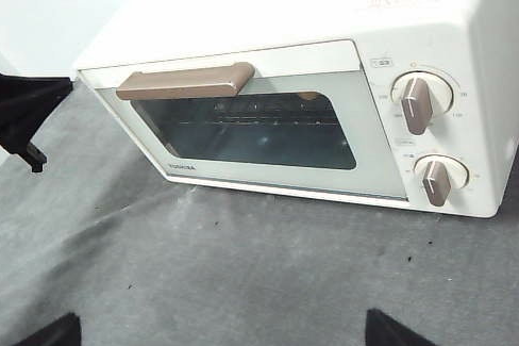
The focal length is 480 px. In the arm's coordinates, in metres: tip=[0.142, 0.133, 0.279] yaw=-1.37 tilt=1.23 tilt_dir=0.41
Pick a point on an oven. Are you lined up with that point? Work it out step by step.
Oven: at (298, 5)
Going straight down, the gripper lands: below the picture
Error right in the picture ≈ 0.032 m
Error up in the picture ≈ 0.272 m
Picture right, in the arm's axes = (cos(yaw), sin(yaw)) = (cos(-1.37), sin(-1.37)) = (0.199, -0.980)
Picture up, in the arm's axes = (-sin(yaw), cos(yaw)) = (0.980, 0.199)
Move = error right × picture right + error up × picture up = 0.032 × (0.199, -0.980) + 0.272 × (0.980, 0.199) = (0.273, 0.023) m
Target = tip + move = (0.142, 0.133) + (0.273, 0.023) = (0.415, 0.156) m
Distance to move = √(0.273² + 0.023²) = 0.274 m
Lined up (within 0.02 m)? 0.274 ≥ 0.02, so no
